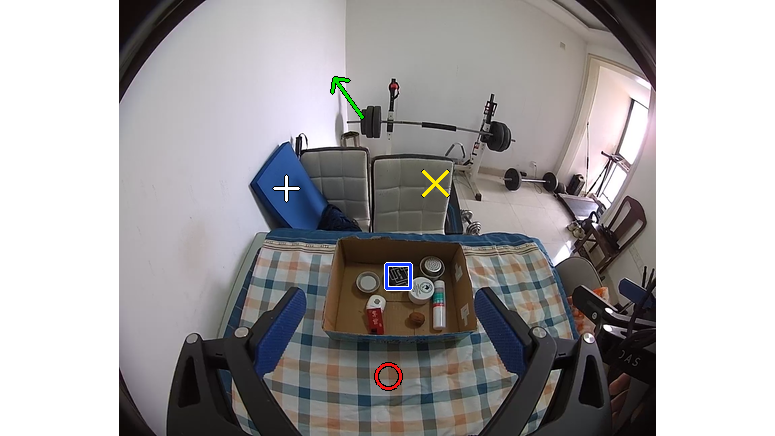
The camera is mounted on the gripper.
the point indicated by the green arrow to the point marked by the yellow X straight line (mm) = 1300
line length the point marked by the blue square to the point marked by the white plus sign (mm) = 602
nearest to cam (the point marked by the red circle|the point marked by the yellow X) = point marked by the red circle
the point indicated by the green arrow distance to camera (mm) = 1339
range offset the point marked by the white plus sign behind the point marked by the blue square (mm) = 249
